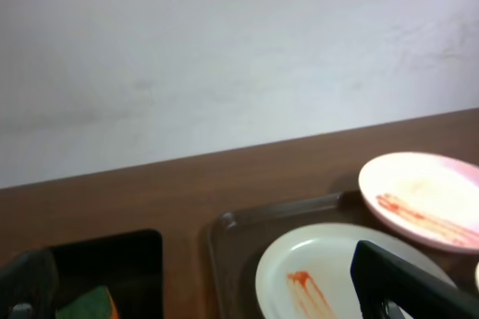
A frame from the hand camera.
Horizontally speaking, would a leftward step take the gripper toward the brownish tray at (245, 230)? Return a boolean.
false
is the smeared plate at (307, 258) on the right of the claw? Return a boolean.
true
